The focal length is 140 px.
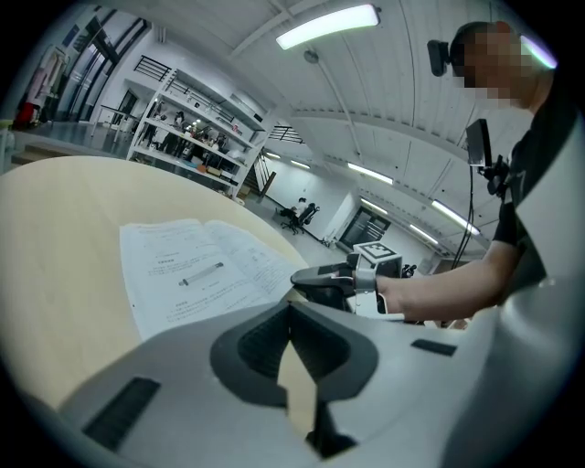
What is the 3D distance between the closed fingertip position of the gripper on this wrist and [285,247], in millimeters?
471

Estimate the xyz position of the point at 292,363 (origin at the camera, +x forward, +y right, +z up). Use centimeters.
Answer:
(19.3, -0.1, -23.0)

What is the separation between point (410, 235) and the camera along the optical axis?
503.3 cm

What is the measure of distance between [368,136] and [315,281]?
132.50 inches

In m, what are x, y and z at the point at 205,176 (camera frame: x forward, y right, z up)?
(2.424, -1.780, 1.191)

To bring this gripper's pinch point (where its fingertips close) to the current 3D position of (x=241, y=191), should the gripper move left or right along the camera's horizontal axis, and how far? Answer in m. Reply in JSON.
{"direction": "left", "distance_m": 1.371}

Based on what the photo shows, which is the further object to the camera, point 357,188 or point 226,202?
point 357,188

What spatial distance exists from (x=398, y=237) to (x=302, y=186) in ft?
15.990

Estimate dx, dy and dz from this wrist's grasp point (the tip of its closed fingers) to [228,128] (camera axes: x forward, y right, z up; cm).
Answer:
(170.8, -106.7, 181.5)

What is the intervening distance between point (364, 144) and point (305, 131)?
5.610ft

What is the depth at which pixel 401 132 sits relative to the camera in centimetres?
147.9

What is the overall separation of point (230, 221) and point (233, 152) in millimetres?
2386

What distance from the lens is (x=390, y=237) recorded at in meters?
5.458

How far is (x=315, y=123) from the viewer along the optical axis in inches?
114.96

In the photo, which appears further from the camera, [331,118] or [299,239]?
[299,239]

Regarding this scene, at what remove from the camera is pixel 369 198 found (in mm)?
5164

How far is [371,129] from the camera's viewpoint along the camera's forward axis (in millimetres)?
2044

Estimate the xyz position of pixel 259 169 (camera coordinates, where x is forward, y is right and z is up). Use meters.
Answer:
(6.457, -1.672, 3.302)

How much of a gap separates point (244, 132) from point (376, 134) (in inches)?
112.59

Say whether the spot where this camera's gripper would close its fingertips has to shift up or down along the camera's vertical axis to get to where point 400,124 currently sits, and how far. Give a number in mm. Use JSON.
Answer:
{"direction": "up", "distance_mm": 1780}

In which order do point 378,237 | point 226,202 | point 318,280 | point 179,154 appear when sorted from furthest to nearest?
point 378,237, point 179,154, point 226,202, point 318,280

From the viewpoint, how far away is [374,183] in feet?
13.699

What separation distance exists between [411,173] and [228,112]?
4.101 meters

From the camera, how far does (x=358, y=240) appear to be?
5.928 metres

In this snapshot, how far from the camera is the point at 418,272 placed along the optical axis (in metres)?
4.685

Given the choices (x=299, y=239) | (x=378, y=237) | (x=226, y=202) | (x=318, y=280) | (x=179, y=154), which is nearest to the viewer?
(x=318, y=280)

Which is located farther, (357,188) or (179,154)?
(357,188)
